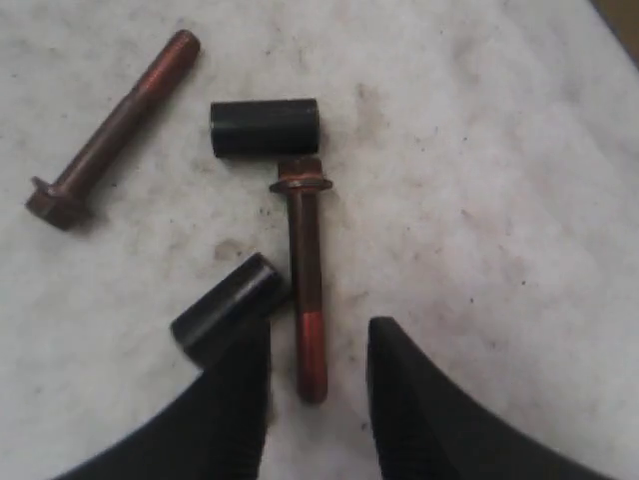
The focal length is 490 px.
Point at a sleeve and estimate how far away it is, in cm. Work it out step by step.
Pixel: (264, 126)
Edge pixels: (211, 131), (319, 127)
Size in the image = √((319 − 211)² + (131 − 127)²) = 108 px
Real size ≈ 3.3 cm
Depth = focal length × real size ÷ size in the image = 490 × 3.3 ÷ 108 = 15.0 cm
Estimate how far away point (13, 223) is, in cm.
15.7
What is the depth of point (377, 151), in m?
0.17
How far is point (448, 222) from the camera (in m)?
0.17
